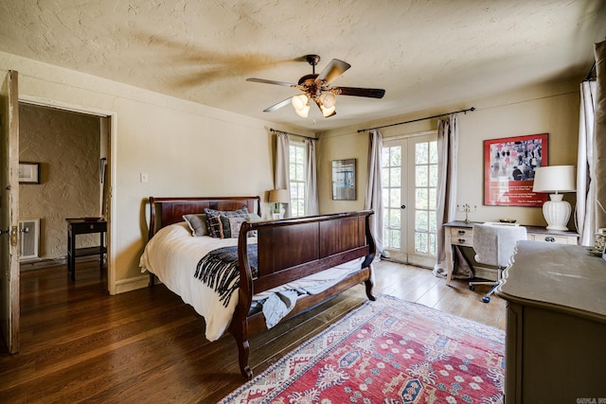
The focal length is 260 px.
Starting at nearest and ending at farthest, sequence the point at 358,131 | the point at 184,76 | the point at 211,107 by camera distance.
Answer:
the point at 184,76, the point at 211,107, the point at 358,131

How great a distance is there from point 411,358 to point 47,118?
20.2ft

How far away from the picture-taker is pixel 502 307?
2.69 metres

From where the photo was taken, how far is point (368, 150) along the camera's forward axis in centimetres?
460

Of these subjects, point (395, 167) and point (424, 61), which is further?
point (395, 167)

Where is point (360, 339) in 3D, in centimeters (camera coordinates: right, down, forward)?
(48, 114, 215)

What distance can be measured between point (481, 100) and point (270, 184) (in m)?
3.43

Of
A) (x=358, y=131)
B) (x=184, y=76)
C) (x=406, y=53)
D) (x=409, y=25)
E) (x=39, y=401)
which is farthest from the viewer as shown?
(x=358, y=131)

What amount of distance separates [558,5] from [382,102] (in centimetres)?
203

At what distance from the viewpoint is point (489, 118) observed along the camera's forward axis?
3.48 metres

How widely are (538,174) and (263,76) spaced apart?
127 inches

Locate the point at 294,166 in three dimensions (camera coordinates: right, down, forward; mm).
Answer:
(-178, -692, 5113)

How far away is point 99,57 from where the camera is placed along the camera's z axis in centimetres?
249

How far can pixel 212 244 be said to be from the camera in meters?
2.61

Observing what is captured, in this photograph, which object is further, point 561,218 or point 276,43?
point 561,218

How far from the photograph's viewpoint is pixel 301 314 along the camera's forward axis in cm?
262

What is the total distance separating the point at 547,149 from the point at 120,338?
4872 millimetres

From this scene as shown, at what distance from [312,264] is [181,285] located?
126 cm

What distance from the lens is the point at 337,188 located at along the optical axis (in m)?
5.20

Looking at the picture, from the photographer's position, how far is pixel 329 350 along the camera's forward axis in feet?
6.56

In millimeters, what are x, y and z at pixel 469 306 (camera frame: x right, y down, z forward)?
(1763, 1105, 2744)

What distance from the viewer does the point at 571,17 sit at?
1.90 metres

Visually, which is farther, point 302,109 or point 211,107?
point 211,107
